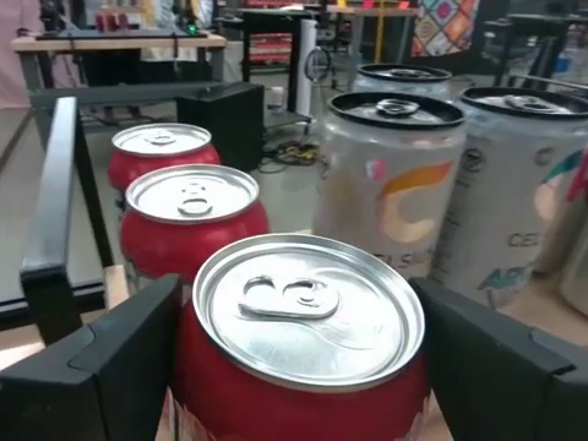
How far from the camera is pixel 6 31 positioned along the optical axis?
10.789 ft

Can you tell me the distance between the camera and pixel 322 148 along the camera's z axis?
166 mm

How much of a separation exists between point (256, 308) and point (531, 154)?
0.453 ft

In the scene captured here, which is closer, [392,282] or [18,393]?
[18,393]

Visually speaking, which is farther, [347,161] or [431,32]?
[431,32]

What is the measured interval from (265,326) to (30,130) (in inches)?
155.05

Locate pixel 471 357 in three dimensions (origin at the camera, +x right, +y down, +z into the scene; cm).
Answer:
(3.5, 2.7, 8.1)

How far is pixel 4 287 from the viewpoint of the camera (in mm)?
1533

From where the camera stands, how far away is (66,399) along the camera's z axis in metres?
0.05

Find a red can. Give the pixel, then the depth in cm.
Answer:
[299,331], 8.6 cm

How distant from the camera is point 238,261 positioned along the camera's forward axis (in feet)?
0.33

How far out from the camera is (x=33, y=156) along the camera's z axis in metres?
2.74

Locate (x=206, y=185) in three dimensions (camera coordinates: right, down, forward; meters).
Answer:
(-0.038, -0.015, 0.167)

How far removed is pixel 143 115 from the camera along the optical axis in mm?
3020

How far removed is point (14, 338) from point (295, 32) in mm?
3383

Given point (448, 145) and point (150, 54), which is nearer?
point (448, 145)

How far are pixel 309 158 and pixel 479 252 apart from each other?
284.2 centimetres

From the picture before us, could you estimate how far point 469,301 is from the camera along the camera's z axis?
0.297 ft
